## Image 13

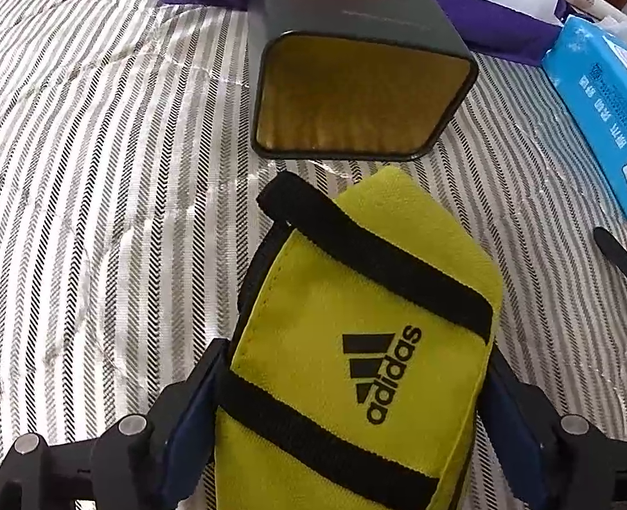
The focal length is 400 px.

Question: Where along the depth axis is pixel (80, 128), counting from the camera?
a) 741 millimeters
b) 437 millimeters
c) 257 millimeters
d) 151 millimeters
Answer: d

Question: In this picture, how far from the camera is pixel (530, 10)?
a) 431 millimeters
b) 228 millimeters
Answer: b

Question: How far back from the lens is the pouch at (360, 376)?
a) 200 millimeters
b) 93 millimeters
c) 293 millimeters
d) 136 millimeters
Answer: b

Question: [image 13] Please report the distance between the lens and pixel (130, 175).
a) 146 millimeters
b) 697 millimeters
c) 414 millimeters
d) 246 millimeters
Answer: a

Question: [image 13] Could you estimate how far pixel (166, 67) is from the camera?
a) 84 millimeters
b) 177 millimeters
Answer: b

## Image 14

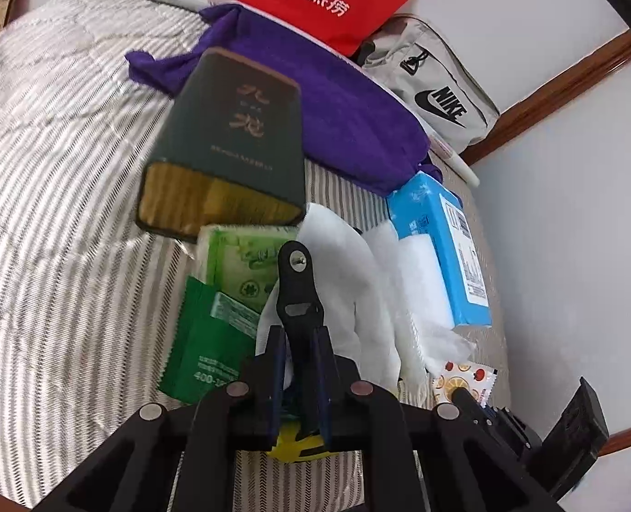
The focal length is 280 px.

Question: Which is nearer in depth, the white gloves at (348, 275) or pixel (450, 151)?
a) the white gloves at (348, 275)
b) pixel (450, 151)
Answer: a

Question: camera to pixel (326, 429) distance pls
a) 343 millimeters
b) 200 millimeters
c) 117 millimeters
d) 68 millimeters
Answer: d

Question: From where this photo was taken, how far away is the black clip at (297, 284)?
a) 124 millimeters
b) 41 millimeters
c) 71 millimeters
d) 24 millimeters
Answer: a

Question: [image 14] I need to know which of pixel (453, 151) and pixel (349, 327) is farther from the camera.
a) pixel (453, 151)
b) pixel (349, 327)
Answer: a

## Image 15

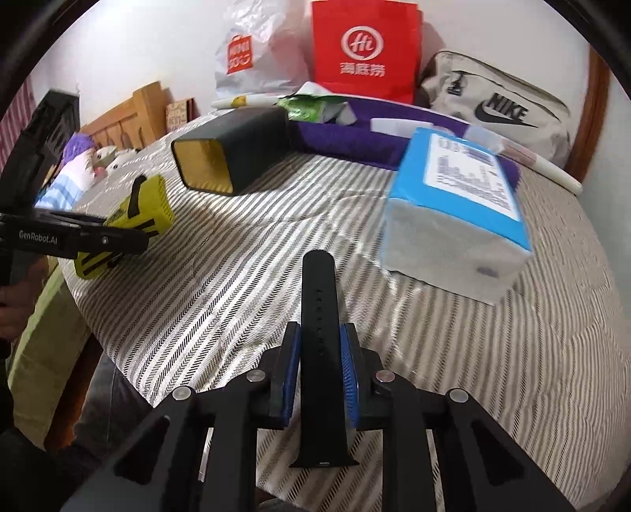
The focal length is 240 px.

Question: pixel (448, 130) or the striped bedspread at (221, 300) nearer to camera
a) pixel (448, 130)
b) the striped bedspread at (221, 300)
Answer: b

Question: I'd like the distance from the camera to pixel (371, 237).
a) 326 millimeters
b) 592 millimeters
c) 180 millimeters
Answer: c

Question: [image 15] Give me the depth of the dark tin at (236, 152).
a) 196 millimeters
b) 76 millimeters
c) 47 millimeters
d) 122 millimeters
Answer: a

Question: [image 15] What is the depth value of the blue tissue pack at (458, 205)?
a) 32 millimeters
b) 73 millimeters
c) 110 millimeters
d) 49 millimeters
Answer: c

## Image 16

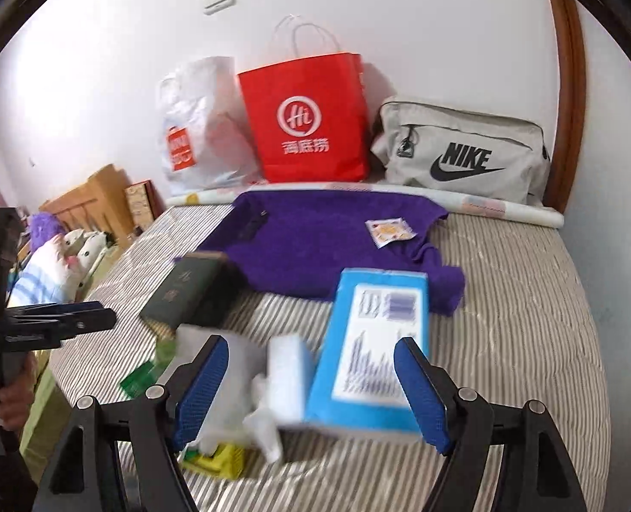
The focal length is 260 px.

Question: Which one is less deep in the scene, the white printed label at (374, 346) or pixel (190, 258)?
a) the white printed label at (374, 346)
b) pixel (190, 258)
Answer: a

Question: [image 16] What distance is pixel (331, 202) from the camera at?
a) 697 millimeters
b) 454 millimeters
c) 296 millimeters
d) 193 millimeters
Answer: b

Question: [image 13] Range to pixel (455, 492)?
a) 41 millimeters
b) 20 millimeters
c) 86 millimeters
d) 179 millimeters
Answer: c

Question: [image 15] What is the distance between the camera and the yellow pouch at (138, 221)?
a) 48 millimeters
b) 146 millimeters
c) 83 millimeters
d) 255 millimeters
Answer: b

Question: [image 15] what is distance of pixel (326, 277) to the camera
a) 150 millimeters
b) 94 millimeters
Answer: a

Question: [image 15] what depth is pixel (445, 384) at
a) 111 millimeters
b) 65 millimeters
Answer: a

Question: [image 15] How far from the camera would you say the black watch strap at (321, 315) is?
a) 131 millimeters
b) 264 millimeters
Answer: a

